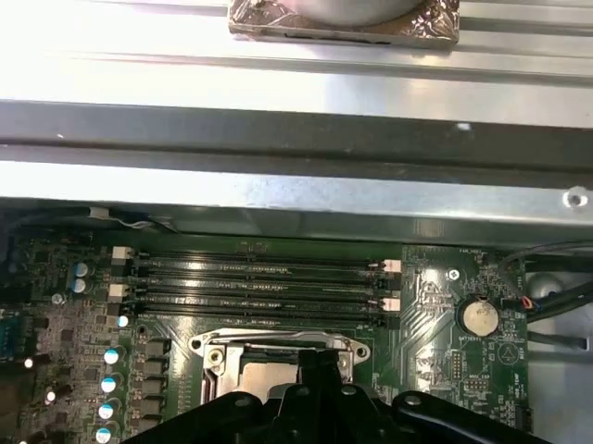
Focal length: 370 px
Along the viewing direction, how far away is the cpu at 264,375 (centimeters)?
19.9
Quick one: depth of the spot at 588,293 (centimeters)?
22.0
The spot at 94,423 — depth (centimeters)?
20.3
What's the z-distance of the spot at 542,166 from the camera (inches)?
2.7
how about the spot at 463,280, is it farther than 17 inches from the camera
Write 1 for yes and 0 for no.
0
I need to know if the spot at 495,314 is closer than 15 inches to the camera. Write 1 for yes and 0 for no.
1
